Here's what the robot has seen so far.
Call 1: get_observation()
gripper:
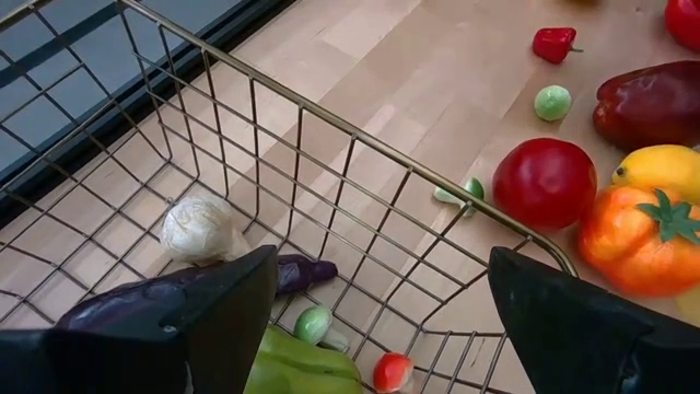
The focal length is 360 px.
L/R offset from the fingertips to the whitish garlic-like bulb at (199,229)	left by 11 cm
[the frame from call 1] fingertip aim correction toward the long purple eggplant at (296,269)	left by 5 cm, down by 6 cm
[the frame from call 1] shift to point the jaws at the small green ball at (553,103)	right by 17 cm, up by 3 cm
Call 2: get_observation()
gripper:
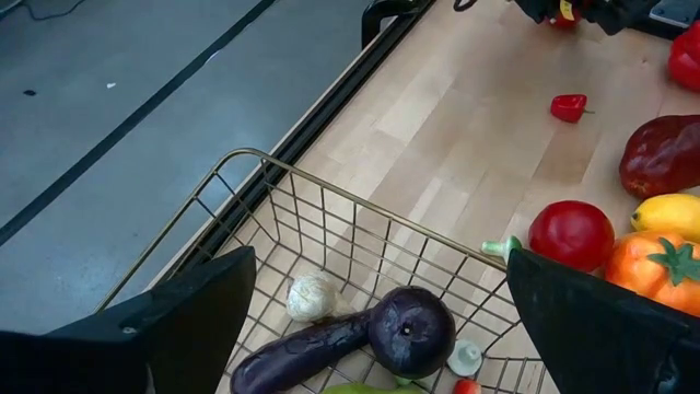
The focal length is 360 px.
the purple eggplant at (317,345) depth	30 cm
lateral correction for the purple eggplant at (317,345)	left
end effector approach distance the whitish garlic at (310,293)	17 cm
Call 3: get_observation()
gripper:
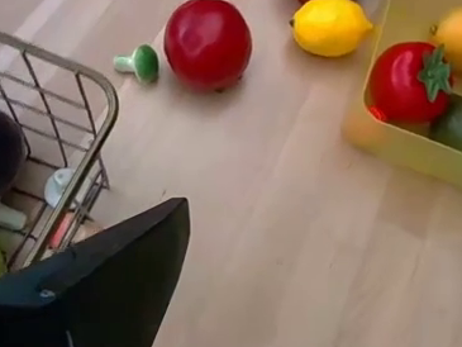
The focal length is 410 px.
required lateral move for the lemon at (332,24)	right
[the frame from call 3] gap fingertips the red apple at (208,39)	23 cm
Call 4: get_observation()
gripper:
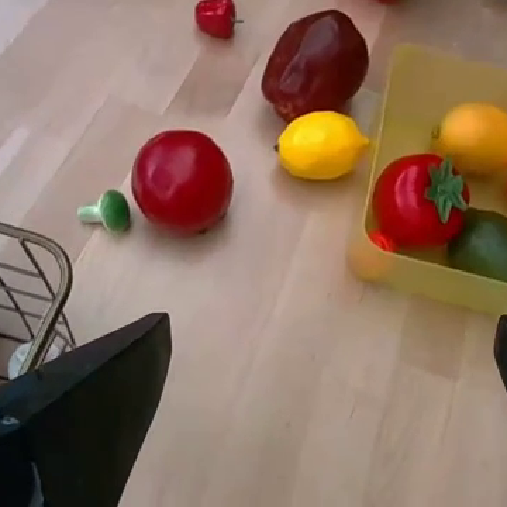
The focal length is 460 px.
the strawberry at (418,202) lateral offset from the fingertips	right by 7 cm
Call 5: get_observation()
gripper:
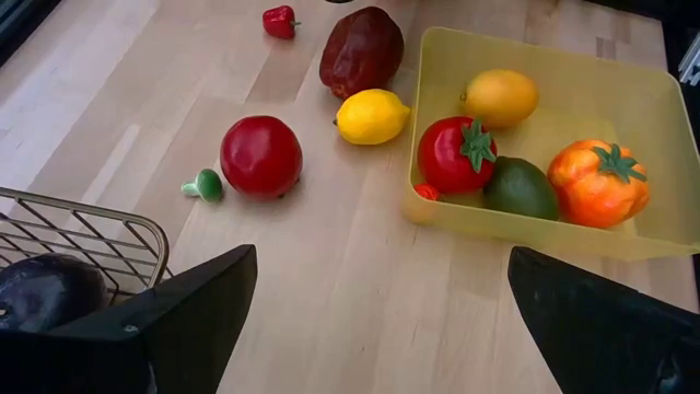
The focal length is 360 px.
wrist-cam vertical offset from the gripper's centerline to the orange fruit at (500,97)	up by 3 cm
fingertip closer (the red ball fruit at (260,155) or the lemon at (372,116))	the red ball fruit
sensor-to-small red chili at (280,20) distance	38 cm
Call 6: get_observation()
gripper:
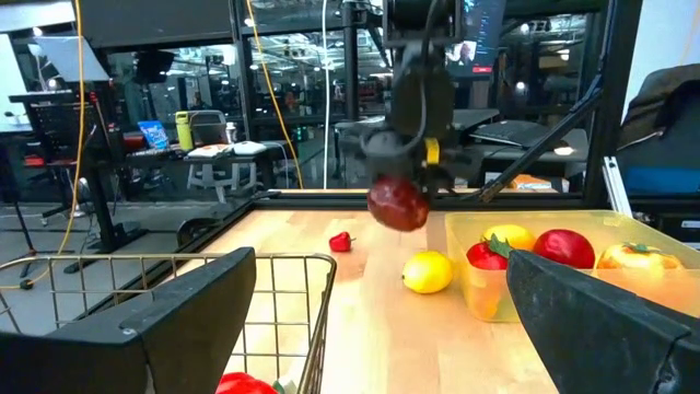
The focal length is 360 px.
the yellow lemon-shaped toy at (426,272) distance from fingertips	35 cm
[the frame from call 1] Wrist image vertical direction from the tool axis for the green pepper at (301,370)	down
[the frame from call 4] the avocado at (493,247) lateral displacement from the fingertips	right by 13 cm
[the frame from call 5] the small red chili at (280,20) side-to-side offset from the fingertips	left by 9 cm
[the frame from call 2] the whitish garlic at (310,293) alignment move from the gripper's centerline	left by 5 cm, down by 13 cm
